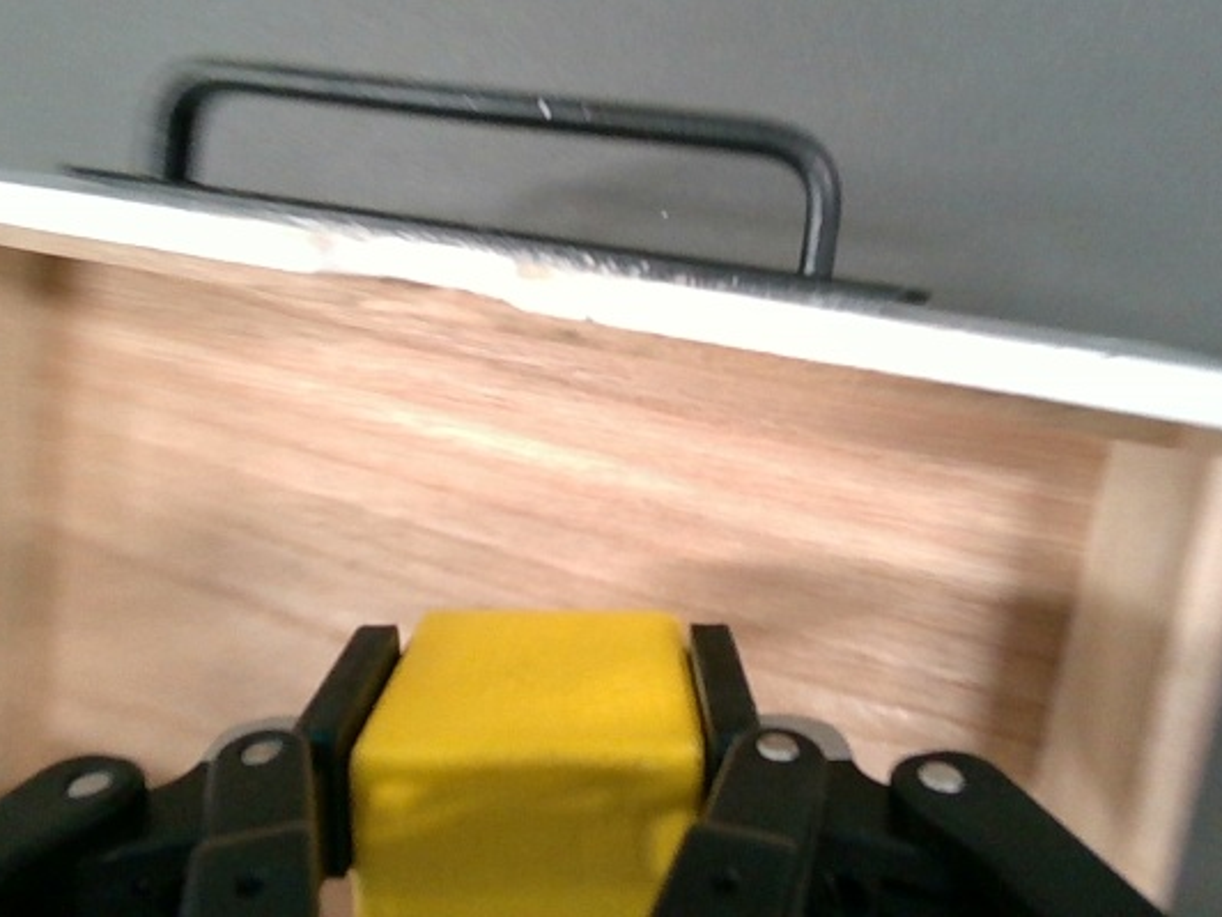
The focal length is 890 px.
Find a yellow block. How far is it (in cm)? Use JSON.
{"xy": [527, 757], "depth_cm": 12.0}
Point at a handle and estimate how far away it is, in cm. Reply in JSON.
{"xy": [205, 79], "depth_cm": 20.6}
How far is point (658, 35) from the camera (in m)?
0.32
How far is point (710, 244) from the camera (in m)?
0.33
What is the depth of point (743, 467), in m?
0.22
